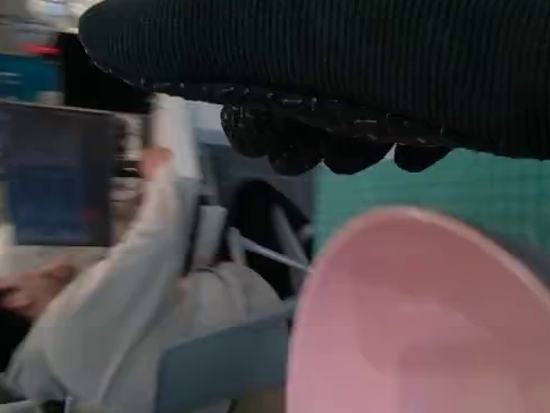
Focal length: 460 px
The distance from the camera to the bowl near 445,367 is 169 mm.
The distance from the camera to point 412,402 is 179 mm.
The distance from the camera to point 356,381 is 186 mm.
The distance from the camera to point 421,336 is 171 mm.
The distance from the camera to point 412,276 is 158 mm.
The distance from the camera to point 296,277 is 1115 mm.
